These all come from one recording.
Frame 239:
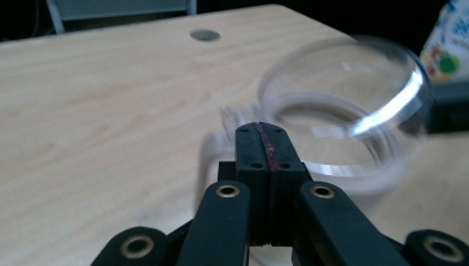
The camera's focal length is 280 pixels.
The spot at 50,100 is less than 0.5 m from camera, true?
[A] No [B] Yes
[B] Yes
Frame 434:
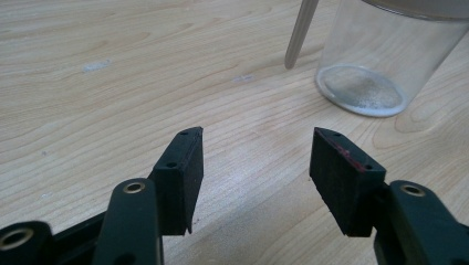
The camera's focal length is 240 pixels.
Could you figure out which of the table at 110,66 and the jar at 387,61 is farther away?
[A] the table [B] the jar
[A] the table
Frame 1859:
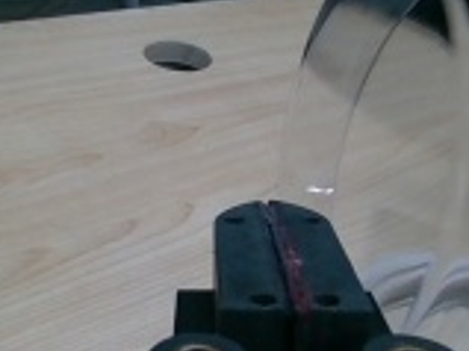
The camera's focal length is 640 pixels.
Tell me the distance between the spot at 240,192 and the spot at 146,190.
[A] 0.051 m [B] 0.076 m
[A] 0.051 m
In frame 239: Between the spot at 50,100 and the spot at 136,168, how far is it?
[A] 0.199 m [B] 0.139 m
[B] 0.139 m
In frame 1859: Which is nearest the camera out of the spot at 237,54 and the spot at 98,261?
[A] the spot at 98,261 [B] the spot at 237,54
[A] the spot at 98,261
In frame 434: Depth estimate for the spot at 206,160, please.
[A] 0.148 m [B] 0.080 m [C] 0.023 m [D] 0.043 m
[A] 0.148 m
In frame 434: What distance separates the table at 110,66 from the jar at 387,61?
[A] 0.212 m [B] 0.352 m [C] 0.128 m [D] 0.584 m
[A] 0.212 m
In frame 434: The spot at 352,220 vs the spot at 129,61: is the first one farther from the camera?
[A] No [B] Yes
[A] No
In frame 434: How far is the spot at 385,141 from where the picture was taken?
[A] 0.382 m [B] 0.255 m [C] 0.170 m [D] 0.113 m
[C] 0.170 m
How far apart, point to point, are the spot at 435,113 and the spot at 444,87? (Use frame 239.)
0.015 m
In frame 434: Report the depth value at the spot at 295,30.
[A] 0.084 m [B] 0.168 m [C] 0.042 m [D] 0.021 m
[B] 0.168 m
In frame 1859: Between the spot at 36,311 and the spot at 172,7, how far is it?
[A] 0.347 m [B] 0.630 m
[A] 0.347 m
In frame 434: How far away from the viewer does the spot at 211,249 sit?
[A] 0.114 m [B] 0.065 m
[A] 0.114 m
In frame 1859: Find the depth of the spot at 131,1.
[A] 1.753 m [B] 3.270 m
[A] 1.753 m
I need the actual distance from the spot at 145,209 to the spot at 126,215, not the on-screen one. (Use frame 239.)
0.014 m
